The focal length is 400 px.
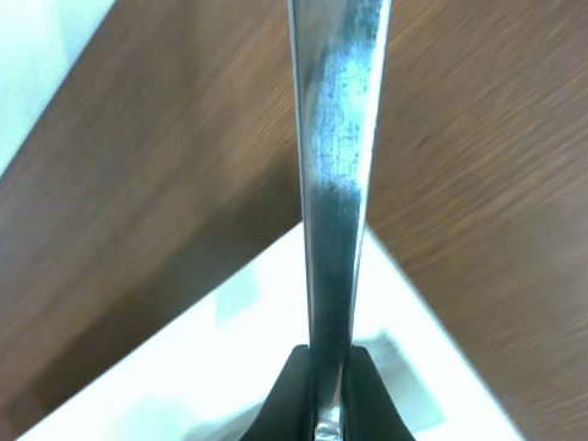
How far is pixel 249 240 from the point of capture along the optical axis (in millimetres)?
262

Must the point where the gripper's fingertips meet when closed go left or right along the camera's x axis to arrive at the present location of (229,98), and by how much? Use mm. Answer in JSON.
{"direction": "left", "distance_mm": 46}

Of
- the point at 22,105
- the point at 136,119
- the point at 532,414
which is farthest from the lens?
the point at 22,105

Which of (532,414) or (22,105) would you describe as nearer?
(532,414)

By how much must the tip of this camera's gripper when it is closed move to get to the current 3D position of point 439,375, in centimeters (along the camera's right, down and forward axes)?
(5.8, 3.6, 8.1)

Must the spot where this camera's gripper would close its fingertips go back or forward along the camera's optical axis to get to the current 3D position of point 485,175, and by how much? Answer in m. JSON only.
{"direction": "forward", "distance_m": 0.096}

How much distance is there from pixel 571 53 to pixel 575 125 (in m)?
0.032

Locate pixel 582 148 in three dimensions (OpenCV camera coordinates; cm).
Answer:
(13.3, -3.3, 17.1)

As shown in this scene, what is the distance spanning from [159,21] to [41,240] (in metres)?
0.217

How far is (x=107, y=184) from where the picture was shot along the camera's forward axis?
0.308 meters

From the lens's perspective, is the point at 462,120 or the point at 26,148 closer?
the point at 462,120

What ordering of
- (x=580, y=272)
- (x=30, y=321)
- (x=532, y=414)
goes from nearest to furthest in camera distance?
(x=580, y=272), (x=532, y=414), (x=30, y=321)

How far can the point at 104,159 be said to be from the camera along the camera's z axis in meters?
0.305

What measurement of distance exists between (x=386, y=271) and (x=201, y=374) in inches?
7.69

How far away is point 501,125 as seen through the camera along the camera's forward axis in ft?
0.600

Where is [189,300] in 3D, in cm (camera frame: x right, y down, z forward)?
(-7.5, 5.8, 29.6)

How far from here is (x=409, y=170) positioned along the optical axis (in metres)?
0.207

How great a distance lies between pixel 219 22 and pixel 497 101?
0.162 metres

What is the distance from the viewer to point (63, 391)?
0.389 metres

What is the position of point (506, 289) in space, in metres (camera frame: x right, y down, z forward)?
(0.111, 0.036, 0.198)

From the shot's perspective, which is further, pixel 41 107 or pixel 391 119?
pixel 41 107

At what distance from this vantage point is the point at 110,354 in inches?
13.68

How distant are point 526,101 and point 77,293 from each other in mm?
356

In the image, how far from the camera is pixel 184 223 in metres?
0.282

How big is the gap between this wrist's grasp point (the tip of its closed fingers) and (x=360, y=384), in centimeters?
2.4

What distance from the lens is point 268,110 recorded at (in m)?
0.235

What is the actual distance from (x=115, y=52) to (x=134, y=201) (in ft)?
0.337
